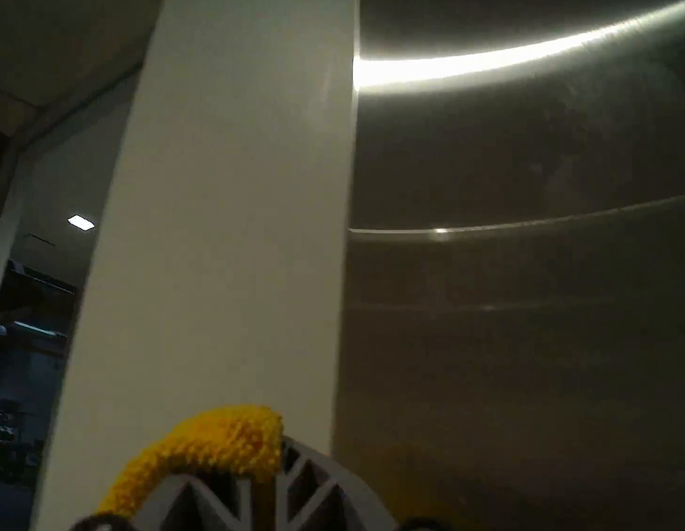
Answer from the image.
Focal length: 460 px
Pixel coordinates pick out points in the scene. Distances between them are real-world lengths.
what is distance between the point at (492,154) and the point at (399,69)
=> 2.7 in
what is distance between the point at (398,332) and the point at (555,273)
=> 2.1 in
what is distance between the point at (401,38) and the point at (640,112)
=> 4.5 in
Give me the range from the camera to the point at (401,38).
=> 8.7 in
